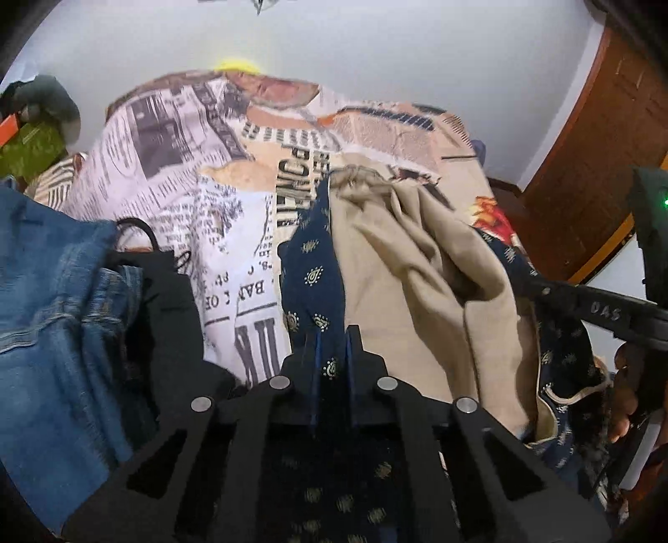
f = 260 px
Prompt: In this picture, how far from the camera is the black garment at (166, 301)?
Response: 6.8 inches

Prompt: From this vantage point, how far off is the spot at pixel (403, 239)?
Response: 6.9 inches

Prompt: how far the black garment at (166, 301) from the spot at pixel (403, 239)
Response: 7.4 inches

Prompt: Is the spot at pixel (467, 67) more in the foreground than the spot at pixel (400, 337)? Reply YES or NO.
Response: NO

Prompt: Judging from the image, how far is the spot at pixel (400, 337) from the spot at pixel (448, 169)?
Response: 14.9 inches

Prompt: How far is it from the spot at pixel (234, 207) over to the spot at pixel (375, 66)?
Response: 44.0 inches

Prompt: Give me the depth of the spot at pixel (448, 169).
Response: 16.1 inches

